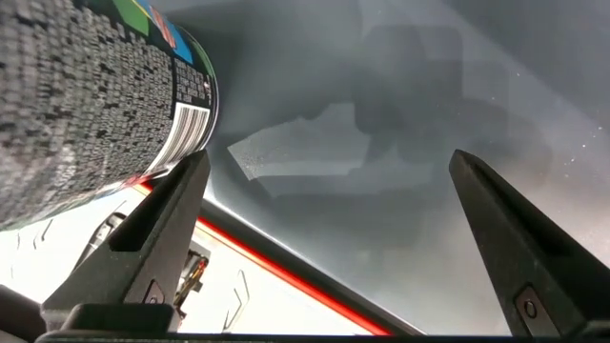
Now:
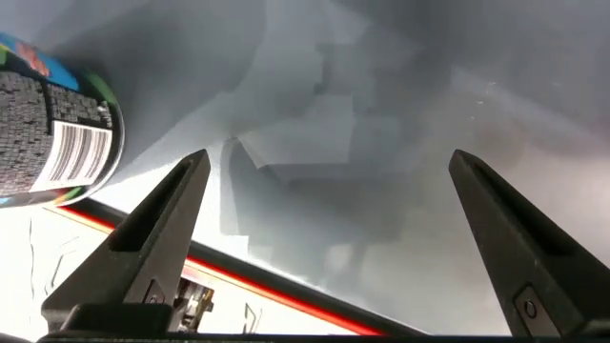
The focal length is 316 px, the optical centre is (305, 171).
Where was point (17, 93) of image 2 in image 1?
[156, 72]
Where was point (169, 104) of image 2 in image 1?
[264, 94]
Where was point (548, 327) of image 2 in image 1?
on the gripper
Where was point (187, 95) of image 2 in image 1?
[285, 88]
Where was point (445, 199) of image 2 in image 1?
hidden
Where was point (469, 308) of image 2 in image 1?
hidden
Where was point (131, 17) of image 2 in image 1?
out of view
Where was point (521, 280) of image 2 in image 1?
on the gripper
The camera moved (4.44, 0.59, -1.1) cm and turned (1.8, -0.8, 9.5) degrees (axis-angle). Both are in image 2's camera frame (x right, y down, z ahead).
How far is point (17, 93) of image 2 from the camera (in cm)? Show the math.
Match in image 1: (156, 72)
Lens distortion: small
Corrected for the turn = (156, 72) rotated by (-1.8, 0.8, -9.5) degrees = (149, 108)
Parallax in x = 149 - 17 = 132 px
Pixels from centre = 149 - 305 = -156 px
Depth = (focal length * move right - pixels from centre * move ahead) / parallax = (316 * 4.44 - (-156) * (-1.1)) / 132 = (1403.04 - 171.6) / 132 = 1231.44 / 132 = 9.3 cm
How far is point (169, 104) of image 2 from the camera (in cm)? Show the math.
Match in image 1: (264, 94)
Lens distortion: small
Corrected for the turn = (264, 94) rotated by (-1.8, 0.8, -9.5) degrees = (258, 112)
Parallax in x = 258 - 169 = 89 px
Pixels from centre = 258 - 305 = -47 px
Depth = (focal length * move right - pixels from centre * move ahead) / parallax = (316 * 4.44 - (-47) * (-1.1)) / 89 = (1403.04 - 51.7) / 89 = 1351.34 / 89 = 15.2 cm
